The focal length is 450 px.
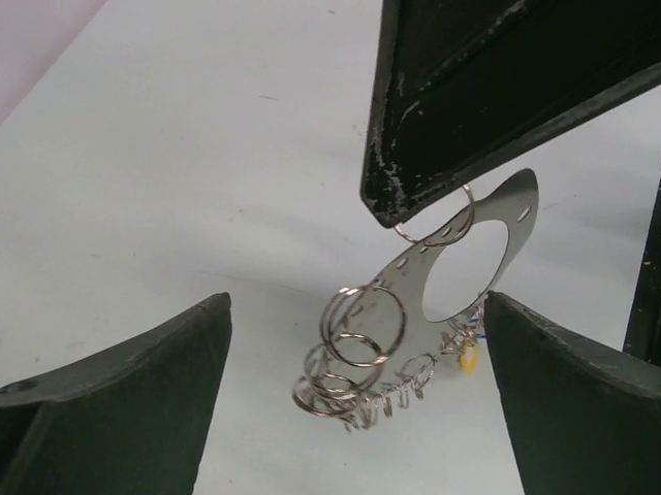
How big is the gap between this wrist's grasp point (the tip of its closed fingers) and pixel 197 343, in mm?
53

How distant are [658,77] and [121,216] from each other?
1.558 ft

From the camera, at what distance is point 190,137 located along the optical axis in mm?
489

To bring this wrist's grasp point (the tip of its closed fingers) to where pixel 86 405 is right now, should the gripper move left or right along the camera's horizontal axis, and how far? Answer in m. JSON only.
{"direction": "left", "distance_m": 0.048}

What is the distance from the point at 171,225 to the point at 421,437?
30.2 cm

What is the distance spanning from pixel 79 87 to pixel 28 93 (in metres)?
0.069

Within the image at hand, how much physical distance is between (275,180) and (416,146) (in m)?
0.349

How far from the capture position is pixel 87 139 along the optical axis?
1.704 ft

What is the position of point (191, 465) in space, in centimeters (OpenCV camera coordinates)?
(-3.6, 5.6, 11.7)

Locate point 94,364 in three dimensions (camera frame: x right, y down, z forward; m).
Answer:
(-0.046, 0.023, 0.091)

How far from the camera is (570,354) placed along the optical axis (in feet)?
0.288

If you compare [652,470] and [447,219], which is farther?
[447,219]

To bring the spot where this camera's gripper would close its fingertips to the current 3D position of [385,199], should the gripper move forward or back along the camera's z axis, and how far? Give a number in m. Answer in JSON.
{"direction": "back", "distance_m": 0.035}

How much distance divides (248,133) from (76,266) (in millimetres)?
214

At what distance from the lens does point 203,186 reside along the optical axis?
45.9 centimetres

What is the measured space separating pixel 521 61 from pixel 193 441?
119 mm

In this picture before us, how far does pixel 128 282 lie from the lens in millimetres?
430

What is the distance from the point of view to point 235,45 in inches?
21.10

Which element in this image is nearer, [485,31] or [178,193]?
[485,31]

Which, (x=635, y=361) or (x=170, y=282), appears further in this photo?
(x=170, y=282)

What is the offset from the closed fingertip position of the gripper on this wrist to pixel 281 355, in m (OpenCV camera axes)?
(-0.049, 0.070, 0.220)

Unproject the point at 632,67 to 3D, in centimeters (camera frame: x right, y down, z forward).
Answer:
(5.4, -3.2, 7.5)

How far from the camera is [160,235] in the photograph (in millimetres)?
444

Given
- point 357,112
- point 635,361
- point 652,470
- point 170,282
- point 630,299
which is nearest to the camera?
point 652,470

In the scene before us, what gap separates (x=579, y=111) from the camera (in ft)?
0.275

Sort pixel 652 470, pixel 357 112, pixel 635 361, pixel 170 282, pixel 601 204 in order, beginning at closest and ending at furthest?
pixel 652 470, pixel 635 361, pixel 601 204, pixel 170 282, pixel 357 112

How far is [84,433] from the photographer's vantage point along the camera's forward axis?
7.3 cm
